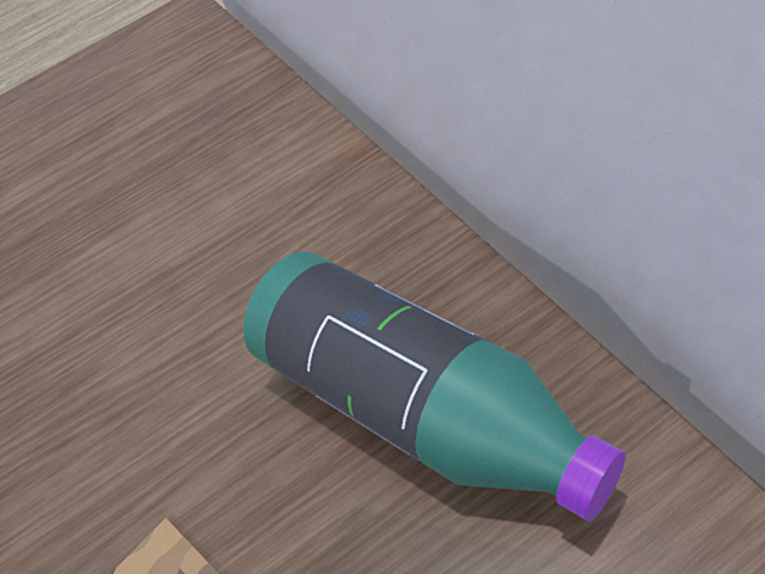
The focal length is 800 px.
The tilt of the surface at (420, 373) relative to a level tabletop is 16 degrees.
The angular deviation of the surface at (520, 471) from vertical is 26 degrees.
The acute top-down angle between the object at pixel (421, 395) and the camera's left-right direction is 39 degrees.
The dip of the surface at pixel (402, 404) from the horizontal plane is 44 degrees.
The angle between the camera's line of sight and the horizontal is 50 degrees.
